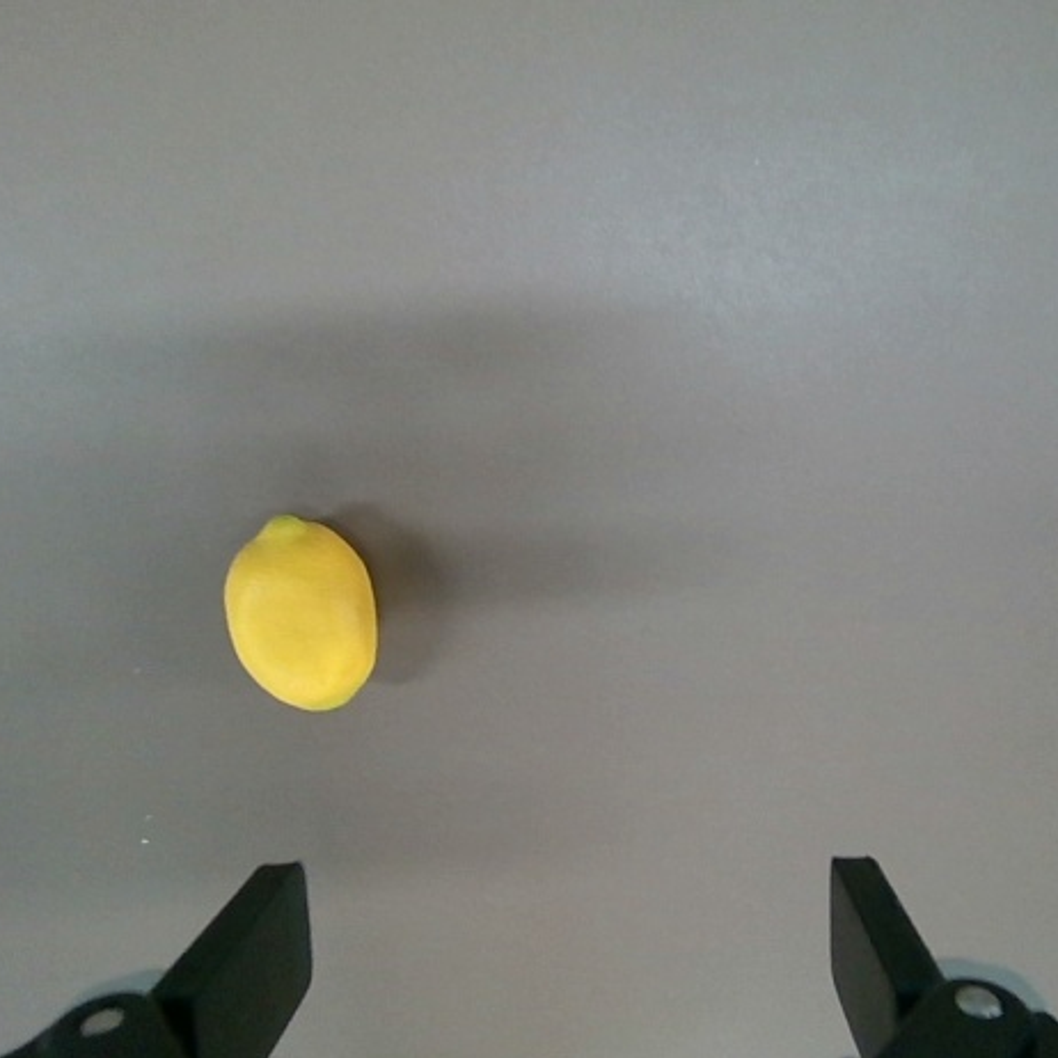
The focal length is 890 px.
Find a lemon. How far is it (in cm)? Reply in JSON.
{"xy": [298, 589], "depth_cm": 37.5}
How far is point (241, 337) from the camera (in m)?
0.396
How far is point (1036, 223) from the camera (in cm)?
39.2
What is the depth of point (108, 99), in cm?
36.8
